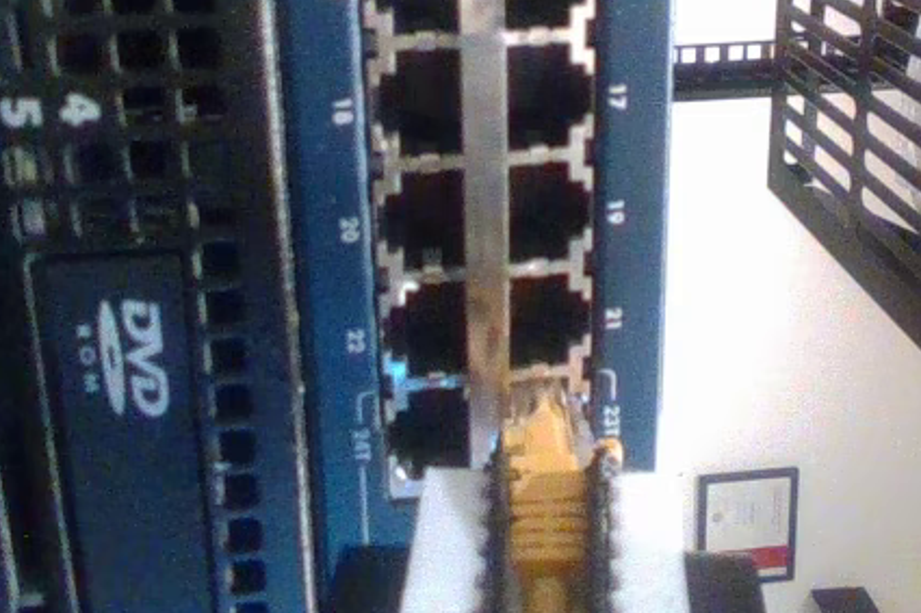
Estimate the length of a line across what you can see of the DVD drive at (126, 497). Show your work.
Real span ~ 1.5 cm
Edge pixels: (63, 502), (203, 492)
Apparent span = sqrt((203 - 63)**2 + (502 - 492)**2) = 140 px
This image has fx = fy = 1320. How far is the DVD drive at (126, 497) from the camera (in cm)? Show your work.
Distance = focal length * real span / apparent span = 1320 * 1.5 / 140 = 14.1 cm
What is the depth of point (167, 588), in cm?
15.3
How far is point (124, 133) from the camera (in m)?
0.134
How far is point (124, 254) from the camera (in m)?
0.138
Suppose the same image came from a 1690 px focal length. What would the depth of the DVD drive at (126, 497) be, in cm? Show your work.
Distance = focal length * real span / apparent span = 1690 * 1.5 / 140 = 18.1 cm
